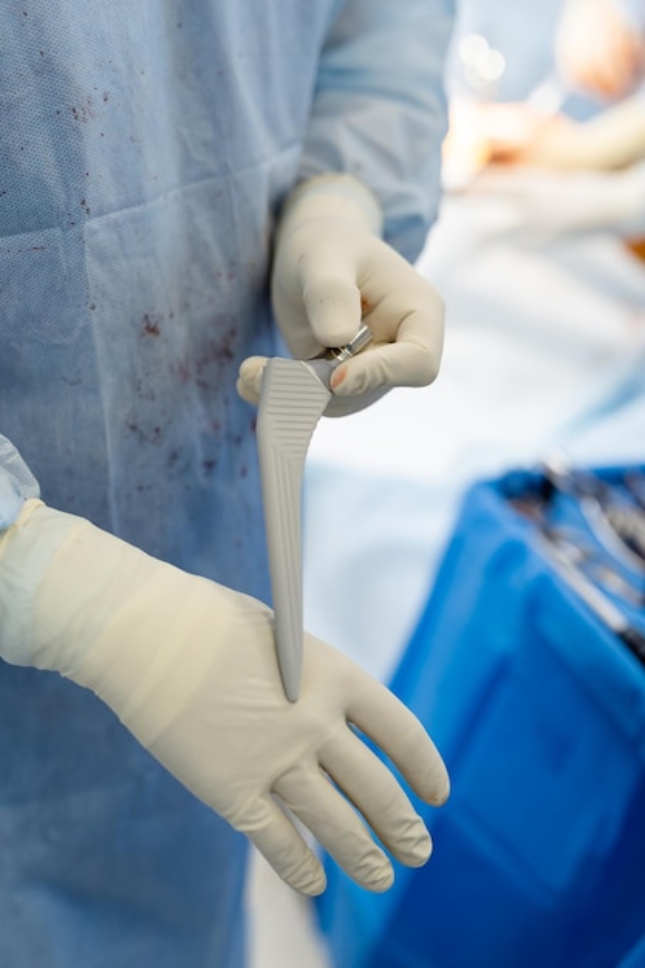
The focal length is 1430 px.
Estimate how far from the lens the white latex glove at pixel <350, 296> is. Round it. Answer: 25in
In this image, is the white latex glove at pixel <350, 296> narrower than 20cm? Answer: yes
